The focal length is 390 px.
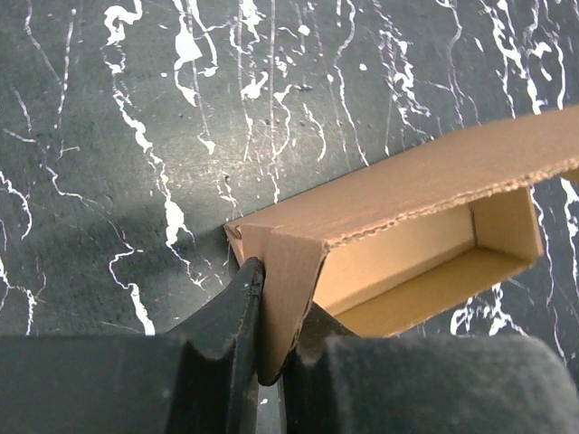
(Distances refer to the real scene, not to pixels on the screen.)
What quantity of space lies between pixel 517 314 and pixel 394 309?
13.9 centimetres

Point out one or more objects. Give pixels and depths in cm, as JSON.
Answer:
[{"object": "box", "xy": [403, 271], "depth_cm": 27.7}]

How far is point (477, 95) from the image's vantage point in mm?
309

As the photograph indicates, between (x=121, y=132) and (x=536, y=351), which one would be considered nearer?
(x=536, y=351)

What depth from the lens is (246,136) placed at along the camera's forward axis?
0.840 feet

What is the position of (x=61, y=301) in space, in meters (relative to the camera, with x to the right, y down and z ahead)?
(-0.136, 0.051, 0.226)

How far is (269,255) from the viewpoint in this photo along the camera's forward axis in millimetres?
121

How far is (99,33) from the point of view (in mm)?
227

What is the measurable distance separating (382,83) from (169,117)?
152mm

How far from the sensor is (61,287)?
0.741 feet

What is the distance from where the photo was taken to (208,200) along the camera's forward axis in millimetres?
250

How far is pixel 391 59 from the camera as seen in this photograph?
0.937 ft

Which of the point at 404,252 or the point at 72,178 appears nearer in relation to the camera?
the point at 72,178

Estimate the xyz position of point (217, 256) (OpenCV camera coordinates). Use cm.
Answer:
(-4.7, 2.6, 25.3)

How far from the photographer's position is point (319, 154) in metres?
0.272

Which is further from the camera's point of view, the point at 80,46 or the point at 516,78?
the point at 516,78

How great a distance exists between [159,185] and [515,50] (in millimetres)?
295

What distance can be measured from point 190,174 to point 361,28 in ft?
0.519
